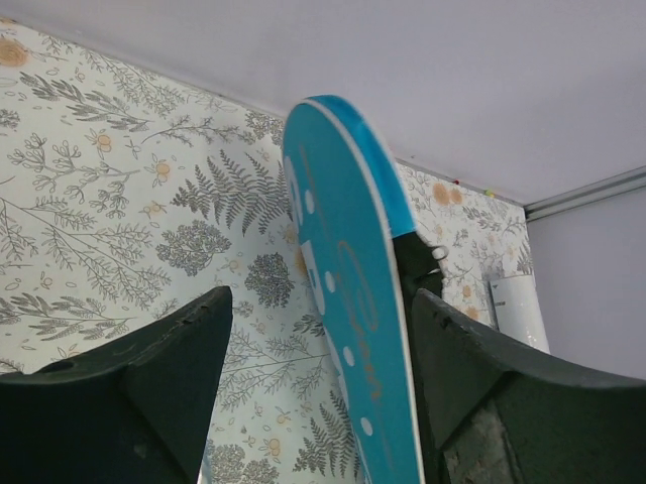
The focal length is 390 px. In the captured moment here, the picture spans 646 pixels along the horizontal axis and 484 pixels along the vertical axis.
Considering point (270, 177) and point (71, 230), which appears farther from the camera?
point (270, 177)

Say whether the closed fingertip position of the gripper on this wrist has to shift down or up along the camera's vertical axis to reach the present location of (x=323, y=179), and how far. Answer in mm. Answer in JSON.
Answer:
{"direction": "up", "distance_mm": 71}

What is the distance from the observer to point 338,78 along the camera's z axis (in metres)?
0.448

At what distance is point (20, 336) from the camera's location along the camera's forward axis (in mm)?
305

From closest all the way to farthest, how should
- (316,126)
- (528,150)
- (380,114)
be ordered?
(316,126), (380,114), (528,150)

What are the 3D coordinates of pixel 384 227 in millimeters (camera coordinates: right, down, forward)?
(37, -11, 245)

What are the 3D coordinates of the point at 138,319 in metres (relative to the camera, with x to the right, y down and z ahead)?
(-0.168, 0.067, 0.355)

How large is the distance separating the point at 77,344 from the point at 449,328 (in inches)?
13.02

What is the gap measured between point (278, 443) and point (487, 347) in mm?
367

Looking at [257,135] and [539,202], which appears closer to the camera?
[257,135]

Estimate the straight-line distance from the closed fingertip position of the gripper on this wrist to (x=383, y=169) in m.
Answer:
0.126

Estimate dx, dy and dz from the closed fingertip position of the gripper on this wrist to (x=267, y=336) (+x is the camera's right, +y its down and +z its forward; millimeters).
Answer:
(-58, 77, 271)

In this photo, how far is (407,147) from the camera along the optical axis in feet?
1.961

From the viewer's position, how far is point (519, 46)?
40.4cm

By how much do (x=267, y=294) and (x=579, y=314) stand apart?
2.046ft

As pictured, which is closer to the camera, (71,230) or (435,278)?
(435,278)

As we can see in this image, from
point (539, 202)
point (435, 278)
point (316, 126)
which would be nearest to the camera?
point (435, 278)

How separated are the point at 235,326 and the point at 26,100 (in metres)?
0.281

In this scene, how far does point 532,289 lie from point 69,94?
2.146ft

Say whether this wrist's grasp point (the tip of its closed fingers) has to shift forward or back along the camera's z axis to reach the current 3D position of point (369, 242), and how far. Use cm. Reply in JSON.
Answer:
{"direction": "forward", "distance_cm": 11.5}

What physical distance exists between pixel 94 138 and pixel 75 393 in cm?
38.5

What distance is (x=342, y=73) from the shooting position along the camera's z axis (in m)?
0.439

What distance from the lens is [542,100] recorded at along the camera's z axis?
0.488 metres

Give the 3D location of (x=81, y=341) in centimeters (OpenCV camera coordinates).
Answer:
(-20.4, 8.0, 32.7)

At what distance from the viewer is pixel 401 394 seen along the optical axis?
272 millimetres

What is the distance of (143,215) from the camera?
14.97 inches

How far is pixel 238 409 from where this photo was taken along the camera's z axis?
1.260ft
